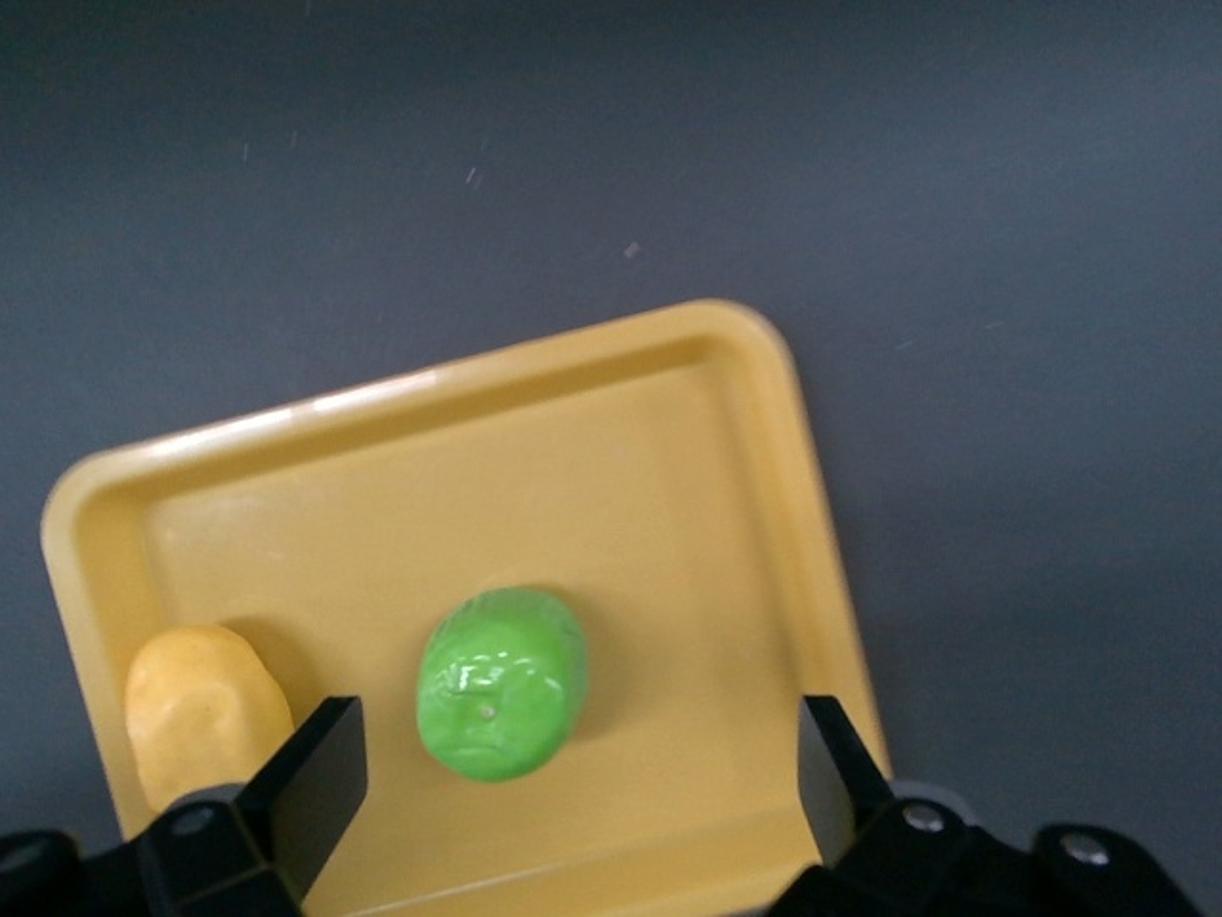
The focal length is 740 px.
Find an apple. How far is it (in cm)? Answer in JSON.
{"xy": [501, 681], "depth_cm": 27.6}
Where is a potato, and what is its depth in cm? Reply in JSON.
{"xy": [201, 709], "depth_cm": 29.3}
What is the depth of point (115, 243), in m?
0.337
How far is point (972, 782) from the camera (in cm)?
35.0
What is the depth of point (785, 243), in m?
0.340
